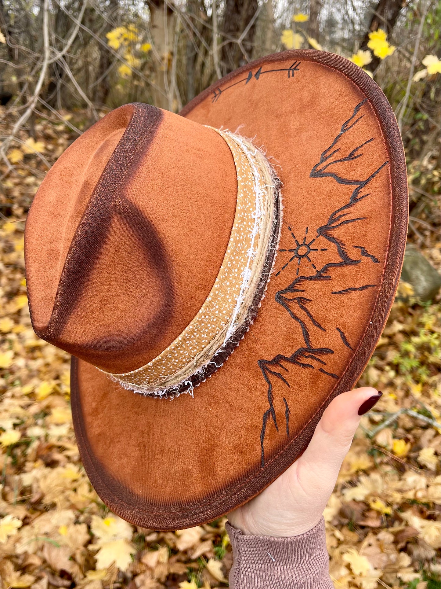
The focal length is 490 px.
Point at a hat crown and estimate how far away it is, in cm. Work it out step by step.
Pixel: (128, 235)
Endpoints: (79, 355), (178, 115)
Apparent size = sqrt((178 - 79)^2 + (355 - 115)^2) = 260 px
Actual size: about 17.2 cm
Distance from the camera = focal length * actual size / apparent size = 490 * 17.2 / 260 = 32.4 cm
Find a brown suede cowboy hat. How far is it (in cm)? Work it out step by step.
Pixel: (219, 277)
Endpoints: (113, 510), (318, 54)
Apparent size = sqrt((318 - 113)^2 + (510 - 54)^2) = 500 px
Actual size: about 34.9 cm
Distance from the camera = focal length * actual size / apparent size = 490 * 34.9 / 500 = 34.2 cm
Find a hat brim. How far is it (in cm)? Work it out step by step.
Pixel: (293, 311)
Endpoints: (166, 527), (371, 82)
Apparent size = sqrt((371 - 166)^2 + (527 - 82)^2) = 490 px
Actual size: about 34.7 cm
Distance from the camera = focal length * actual size / apparent size = 490 * 34.7 / 490 = 34.7 cm
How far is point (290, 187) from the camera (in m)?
0.368
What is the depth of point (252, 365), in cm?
35.0
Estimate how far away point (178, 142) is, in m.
0.332
